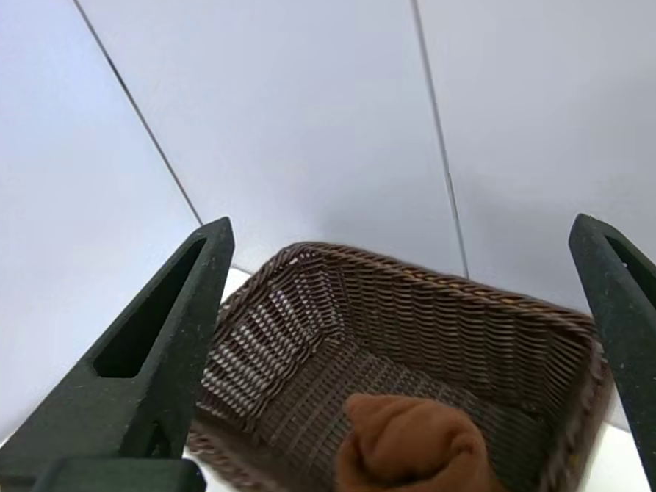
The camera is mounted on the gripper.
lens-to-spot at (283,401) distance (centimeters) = 47.4
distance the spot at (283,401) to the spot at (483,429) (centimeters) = 19.4
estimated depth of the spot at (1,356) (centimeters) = 51.9
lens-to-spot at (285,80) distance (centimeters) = 40.4
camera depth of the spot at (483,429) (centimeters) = 38.7
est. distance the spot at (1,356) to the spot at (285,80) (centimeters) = 41.4
